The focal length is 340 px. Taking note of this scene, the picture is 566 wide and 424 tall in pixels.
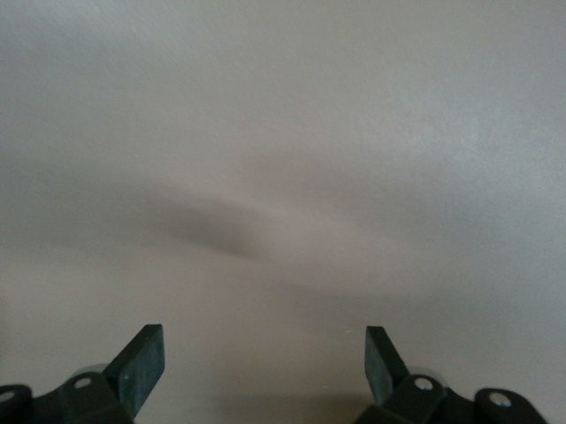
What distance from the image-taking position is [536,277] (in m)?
0.260

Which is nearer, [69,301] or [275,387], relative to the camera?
[69,301]

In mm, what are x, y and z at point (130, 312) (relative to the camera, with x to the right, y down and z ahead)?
(-115, 71, 251)

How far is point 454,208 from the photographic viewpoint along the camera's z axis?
23.8 cm

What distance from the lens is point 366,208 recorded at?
23.5 centimetres

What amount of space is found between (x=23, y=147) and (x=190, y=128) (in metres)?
0.105

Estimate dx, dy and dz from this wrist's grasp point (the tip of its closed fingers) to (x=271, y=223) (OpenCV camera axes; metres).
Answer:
(0.001, -0.057, 0.071)

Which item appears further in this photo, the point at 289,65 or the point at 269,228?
the point at 269,228

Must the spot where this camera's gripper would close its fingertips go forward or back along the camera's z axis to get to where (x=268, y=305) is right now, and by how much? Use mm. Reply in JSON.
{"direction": "forward", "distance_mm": 91}

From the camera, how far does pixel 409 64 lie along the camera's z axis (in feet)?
0.680

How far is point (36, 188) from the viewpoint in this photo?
220mm

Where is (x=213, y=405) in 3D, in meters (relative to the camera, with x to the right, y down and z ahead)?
(-0.060, 0.158, 0.283)

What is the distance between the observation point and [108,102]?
20.6 cm

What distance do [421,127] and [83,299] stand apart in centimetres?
26.3

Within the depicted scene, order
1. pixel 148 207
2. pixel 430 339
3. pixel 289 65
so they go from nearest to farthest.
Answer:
pixel 289 65
pixel 148 207
pixel 430 339

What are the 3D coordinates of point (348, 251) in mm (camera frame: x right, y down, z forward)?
(45, 25, 245)

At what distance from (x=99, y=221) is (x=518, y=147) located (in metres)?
0.285

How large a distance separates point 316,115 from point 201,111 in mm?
71

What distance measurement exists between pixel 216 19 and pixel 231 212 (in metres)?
0.116

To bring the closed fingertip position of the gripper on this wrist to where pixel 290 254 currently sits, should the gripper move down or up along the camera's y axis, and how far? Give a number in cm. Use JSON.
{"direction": "up", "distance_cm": 3.5}

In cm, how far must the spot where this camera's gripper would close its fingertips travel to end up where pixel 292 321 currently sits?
10.0

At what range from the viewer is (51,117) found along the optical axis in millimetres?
206

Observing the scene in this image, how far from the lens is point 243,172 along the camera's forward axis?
0.733ft

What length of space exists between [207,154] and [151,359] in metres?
0.126

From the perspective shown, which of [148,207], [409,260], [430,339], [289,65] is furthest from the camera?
[430,339]

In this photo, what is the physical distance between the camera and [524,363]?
0.941 feet

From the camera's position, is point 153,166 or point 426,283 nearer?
point 153,166
